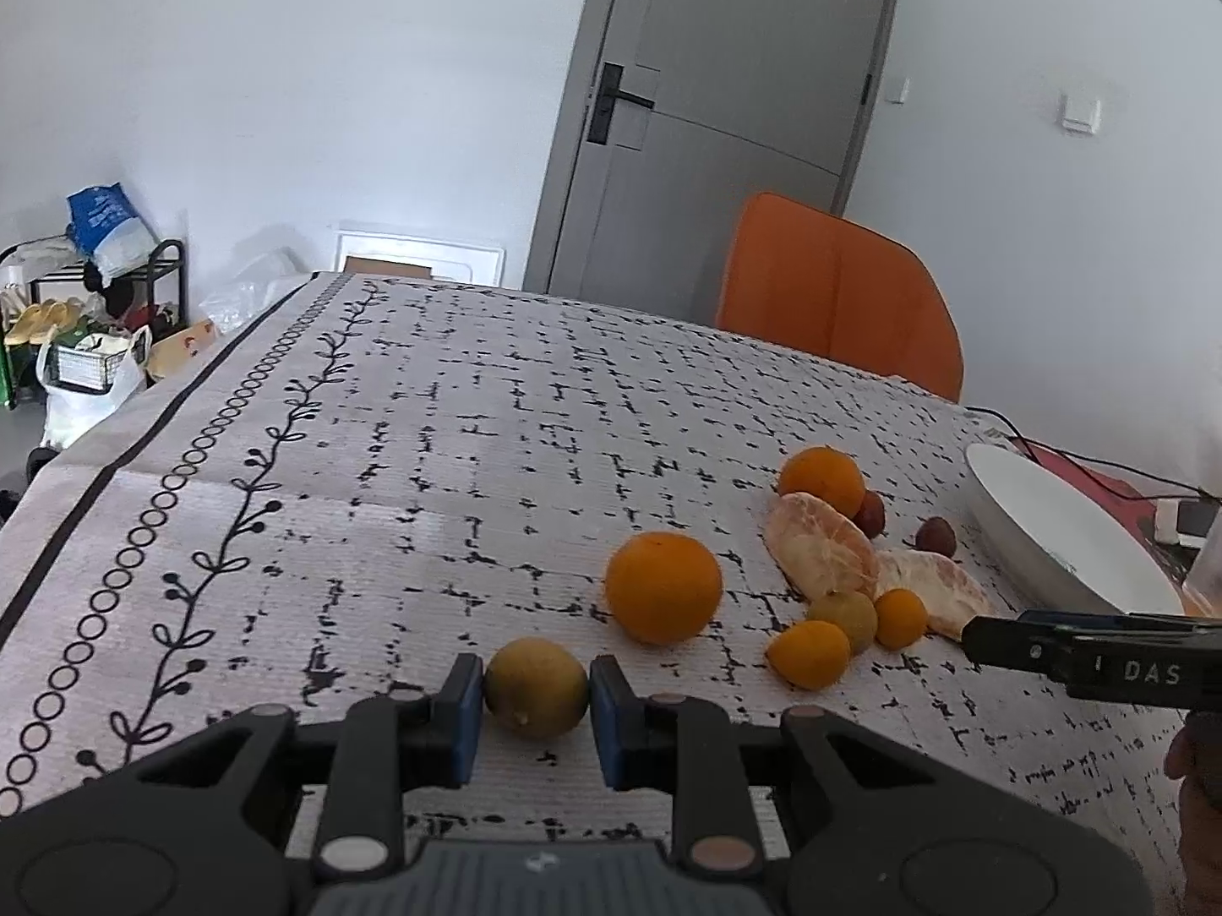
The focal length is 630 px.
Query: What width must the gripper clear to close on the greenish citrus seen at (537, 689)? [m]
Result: 0.026
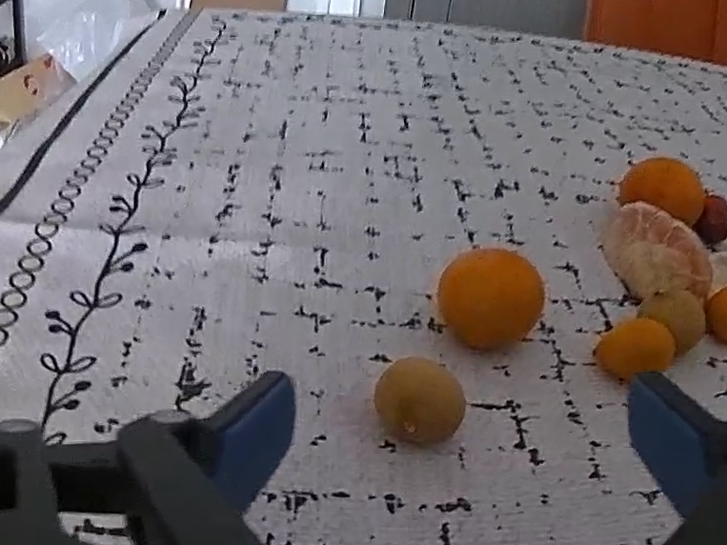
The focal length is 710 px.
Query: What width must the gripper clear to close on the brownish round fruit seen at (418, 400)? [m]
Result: 0.029
